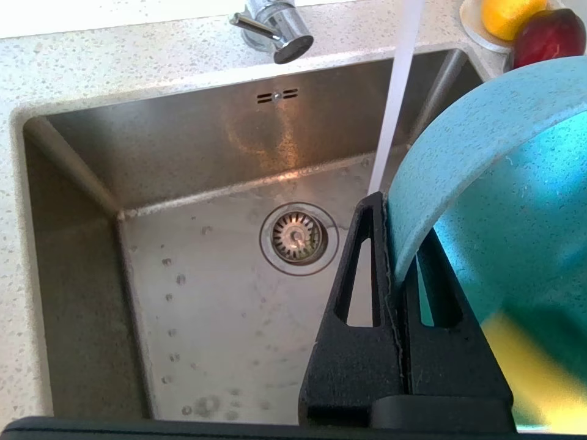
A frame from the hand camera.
How wide is the drain strainer at pixel (299, 233), for grasping purposes? A rough figure will do. It measures about 4 in.
Pick the farther one: the drain strainer at pixel (299, 233) or the light blue bowl at pixel (568, 175). The more distant is the drain strainer.
If you stretched a string from the light blue bowl at pixel (568, 175) straight to the drain strainer at pixel (299, 233), how long would it be? A rough figure will do. Roughly 18 in in a straight line.
